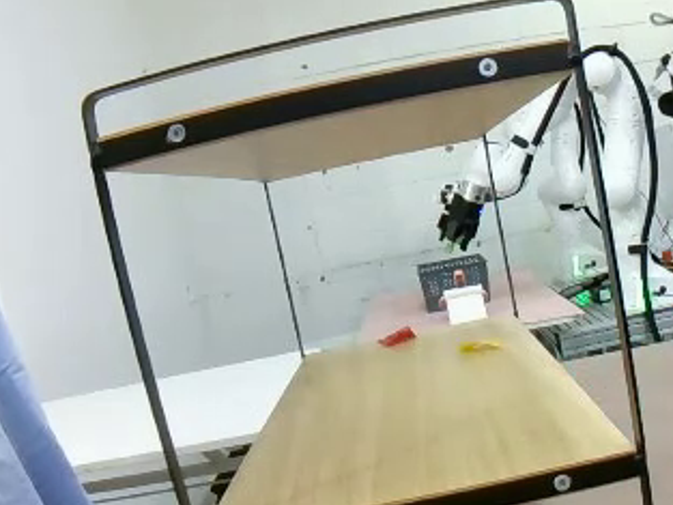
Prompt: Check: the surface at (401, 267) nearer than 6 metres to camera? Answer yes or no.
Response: Yes

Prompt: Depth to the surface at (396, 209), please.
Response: 363.3 centimetres from the camera.

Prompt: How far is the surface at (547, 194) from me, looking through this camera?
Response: Close to 296.9 centimetres.

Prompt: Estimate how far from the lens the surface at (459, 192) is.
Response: 226.9 centimetres or so.

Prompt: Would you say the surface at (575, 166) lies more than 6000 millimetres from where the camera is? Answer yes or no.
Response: No

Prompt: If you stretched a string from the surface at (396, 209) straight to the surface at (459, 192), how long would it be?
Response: The distance is about 136.6 centimetres.

